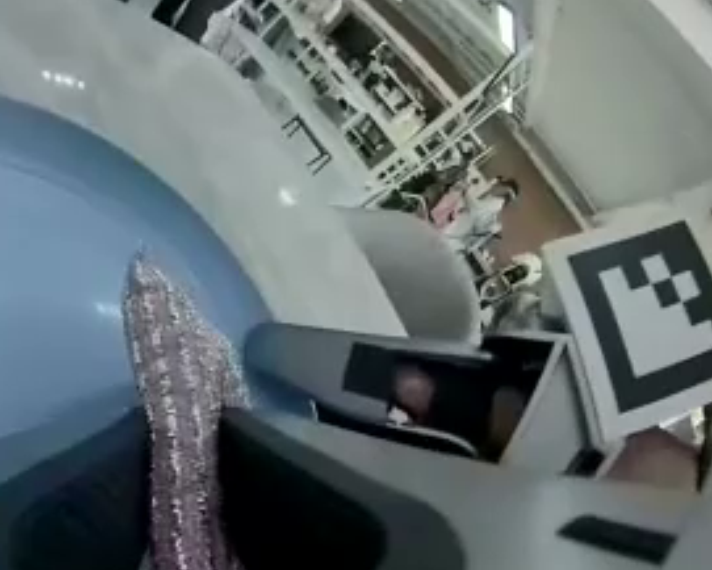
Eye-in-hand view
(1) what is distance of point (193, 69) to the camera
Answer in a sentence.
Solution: In this image, the depth of point (193, 69) is roughly 37.8 cm.
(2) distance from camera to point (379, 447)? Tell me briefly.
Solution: Point (379, 447) has a depth from the camera of 9.2 cm.
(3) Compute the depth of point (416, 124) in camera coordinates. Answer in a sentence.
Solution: The distance from the camera to point (416, 124) comes out to 264.3 cm.
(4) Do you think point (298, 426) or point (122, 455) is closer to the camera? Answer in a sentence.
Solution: Of point (122, 455) and point (298, 426), the one nearer the lens is point (122, 455).
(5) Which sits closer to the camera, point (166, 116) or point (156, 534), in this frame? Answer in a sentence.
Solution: Weighing point (166, 116) against point (156, 534) for camera distance, the nearer is point (156, 534).
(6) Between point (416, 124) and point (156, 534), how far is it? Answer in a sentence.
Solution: Measured point to point, point (156, 534) and point (416, 124) are 282.5 cm apart.
